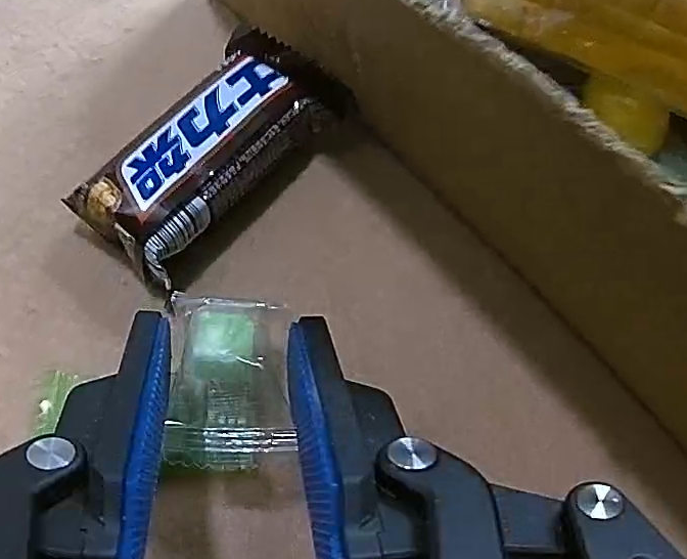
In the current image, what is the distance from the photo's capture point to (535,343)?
14.3 centimetres

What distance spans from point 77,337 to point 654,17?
0.16 m

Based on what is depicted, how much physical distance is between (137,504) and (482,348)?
3.46 inches

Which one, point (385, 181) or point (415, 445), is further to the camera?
point (385, 181)

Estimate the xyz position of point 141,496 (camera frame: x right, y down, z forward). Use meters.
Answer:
(-0.026, 0.031, 0.081)

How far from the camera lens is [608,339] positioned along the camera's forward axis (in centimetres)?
12.9

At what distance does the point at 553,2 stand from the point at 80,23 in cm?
15.7

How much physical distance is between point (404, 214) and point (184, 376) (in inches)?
2.72

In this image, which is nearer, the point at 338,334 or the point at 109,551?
the point at 109,551

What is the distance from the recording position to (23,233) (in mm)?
153

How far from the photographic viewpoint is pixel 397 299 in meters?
0.15

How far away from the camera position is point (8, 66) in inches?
7.21

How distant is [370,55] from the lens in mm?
132

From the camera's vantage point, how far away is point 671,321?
0.10m

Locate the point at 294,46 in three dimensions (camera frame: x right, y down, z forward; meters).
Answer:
(-0.012, -0.064, 0.165)

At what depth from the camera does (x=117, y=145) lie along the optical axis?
167 millimetres

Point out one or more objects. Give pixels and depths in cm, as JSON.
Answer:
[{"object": "cardboard box", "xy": [575, 202], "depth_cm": 10.6}]

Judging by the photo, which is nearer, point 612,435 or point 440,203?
point 612,435
